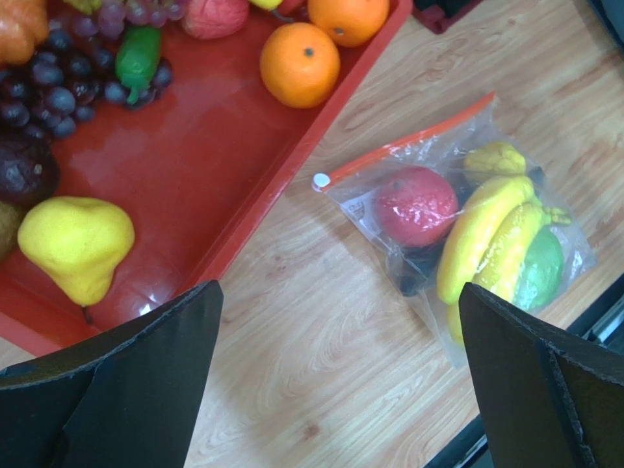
**Range to pixel (458, 230) (centimetres)? Tell me briefly.**
The distance from the camera to pixel (458, 230) is 38.4 cm.

**How far does the camera sit from pixel (117, 413) (centimetres)? Tell me briefly.**
Pixel (117, 413) appears at a camera distance of 8.2 cm.

**what is distance of pixel (546, 340) to the camera
(in centimetres) Tell me briefly.**
The estimated depth of pixel (546, 340) from the camera is 8.7 cm.

**What depth does the camera see pixel (266, 342) at (centimetres)? Tell me briefly.**
The camera is separated from pixel (266, 342) by 42.1 cm.

